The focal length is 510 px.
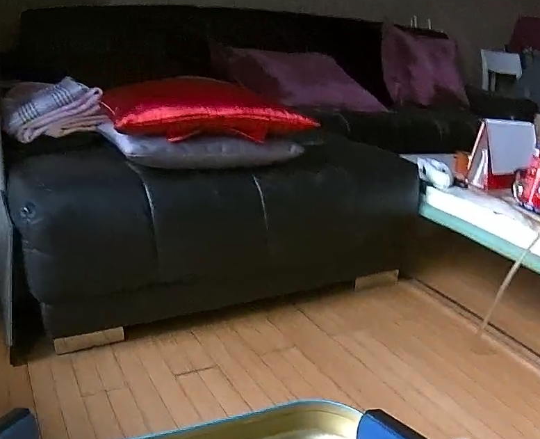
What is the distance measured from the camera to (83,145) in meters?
1.154

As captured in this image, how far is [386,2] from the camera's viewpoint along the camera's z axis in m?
2.813

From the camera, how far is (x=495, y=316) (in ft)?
3.923

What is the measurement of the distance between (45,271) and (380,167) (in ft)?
2.619

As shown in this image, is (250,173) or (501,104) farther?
(501,104)

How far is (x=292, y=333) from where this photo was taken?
1.101m

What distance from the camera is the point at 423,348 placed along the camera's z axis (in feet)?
3.481

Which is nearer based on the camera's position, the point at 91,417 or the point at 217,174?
the point at 91,417

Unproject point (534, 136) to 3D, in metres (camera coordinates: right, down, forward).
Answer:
(0.708, -0.237, 1.246)

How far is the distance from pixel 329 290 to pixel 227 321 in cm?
30.1

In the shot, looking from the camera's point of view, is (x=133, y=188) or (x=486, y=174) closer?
(x=133, y=188)

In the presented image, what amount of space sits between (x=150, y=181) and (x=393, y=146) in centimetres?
122.6

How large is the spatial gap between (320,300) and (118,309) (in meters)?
0.495

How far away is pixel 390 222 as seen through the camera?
1256mm

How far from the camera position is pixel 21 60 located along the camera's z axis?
189.6cm

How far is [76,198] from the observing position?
89.2cm

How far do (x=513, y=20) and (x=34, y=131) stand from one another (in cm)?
353.1

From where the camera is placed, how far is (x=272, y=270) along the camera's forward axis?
113.2cm

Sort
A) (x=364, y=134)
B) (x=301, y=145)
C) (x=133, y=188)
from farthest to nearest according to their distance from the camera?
1. (x=364, y=134)
2. (x=301, y=145)
3. (x=133, y=188)

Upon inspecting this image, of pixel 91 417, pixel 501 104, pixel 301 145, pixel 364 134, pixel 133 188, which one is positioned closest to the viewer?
pixel 91 417

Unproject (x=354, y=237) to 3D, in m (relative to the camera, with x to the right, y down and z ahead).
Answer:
(0.201, 0.040, 1.216)

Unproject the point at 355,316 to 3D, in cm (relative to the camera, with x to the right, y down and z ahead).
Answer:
(20.2, 22.0, 118.1)

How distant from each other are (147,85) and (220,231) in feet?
1.405
